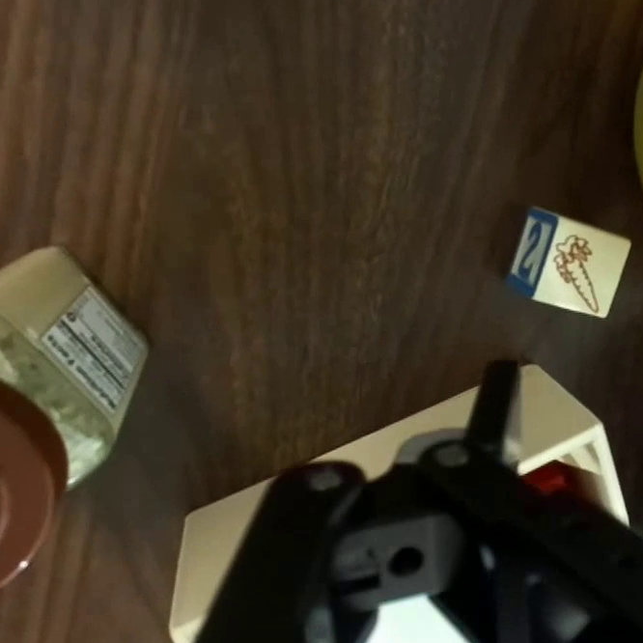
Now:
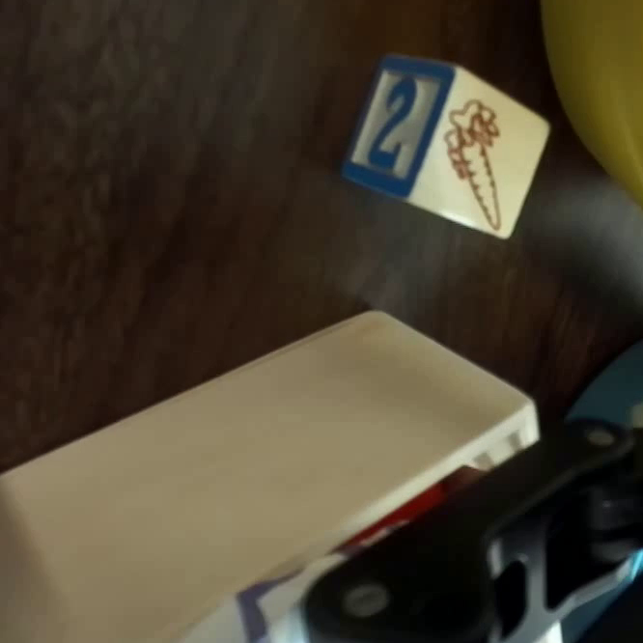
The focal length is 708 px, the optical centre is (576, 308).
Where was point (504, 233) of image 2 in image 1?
[602, 314]
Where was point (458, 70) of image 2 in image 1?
[559, 218]
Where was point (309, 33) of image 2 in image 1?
[484, 202]
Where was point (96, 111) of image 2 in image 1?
[375, 261]
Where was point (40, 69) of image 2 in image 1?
[351, 244]
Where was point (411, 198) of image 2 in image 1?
[535, 297]
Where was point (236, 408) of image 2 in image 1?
[443, 421]
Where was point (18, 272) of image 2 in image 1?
[341, 345]
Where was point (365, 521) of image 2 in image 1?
hidden
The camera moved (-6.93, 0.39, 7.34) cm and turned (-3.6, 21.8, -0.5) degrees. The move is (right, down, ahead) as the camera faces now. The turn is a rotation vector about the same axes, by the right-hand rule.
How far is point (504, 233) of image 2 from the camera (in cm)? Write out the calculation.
In image 1: (602, 314)
Lens distortion: small
With the camera's turn undone = (602, 314) rotated by (3.6, -21.8, 0.5) degrees = (322, 267)
Shift in x = 322 - 504 = -182 px
Pixels from centre = 322 - 576 = -254 px
Depth = (focal length * move right - pixels from centre * move ahead) / shift = (708 * (-6.93) - (-254) * 7.34) / (-182) = (-4906.44 - (-1864.36)) / (-182) = -3042.08 / (-182) = 16.7 cm
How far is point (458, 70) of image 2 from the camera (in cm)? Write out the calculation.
In image 1: (559, 218)
Lens distortion: small
With the camera's turn undone = (559, 218) rotated by (3.6, -21.8, 0.5) degrees = (272, 160)
Shift in x = 272 - 458 = -186 px
Pixels from centre = 272 - 576 = -304 px
Depth = (focal length * move right - pixels from centre * move ahead) / shift = (708 * (-6.93) - (-304) * 7.34) / (-186) = (-4906.44 - (-2231.36)) / (-186) = -2675.08 / (-186) = 14.4 cm
